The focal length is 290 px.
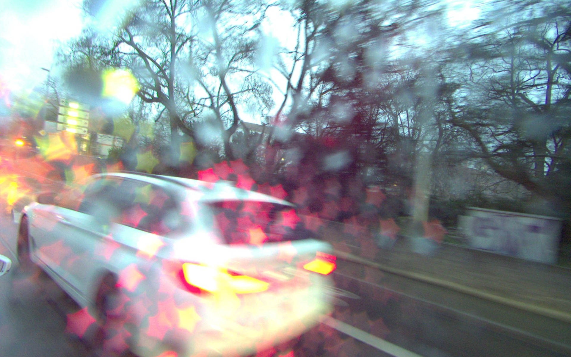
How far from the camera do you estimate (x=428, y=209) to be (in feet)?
41.3

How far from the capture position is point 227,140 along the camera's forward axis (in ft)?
47.4

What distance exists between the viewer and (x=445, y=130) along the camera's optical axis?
7.86 meters

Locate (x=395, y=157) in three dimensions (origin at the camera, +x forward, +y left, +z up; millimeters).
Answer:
(7894, -2934, 742)

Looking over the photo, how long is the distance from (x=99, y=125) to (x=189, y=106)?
1293 cm

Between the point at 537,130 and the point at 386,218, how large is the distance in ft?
12.3

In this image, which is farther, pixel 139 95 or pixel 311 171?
pixel 139 95

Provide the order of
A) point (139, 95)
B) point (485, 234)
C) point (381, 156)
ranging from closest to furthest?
point (485, 234) < point (381, 156) < point (139, 95)

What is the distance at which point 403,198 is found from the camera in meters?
8.54

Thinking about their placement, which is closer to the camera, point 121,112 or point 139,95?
point 139,95

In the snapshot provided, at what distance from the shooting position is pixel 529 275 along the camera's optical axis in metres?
4.66

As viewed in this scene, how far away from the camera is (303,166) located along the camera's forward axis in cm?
934

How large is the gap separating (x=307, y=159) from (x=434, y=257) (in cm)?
465

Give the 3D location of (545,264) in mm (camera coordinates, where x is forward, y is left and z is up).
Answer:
(5239, -4619, -1335)

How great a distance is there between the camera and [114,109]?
22139 mm

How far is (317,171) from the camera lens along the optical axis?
8941mm

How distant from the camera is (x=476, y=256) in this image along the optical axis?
512 centimetres

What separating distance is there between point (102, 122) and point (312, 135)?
65.7 ft

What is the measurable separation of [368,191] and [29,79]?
22977mm

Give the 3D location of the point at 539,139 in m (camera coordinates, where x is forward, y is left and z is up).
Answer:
(6.00, -5.15, 0.93)

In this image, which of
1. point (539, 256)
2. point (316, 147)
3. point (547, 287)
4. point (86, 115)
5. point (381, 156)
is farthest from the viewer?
point (86, 115)

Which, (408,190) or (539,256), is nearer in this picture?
(539,256)

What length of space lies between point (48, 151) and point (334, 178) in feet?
70.3
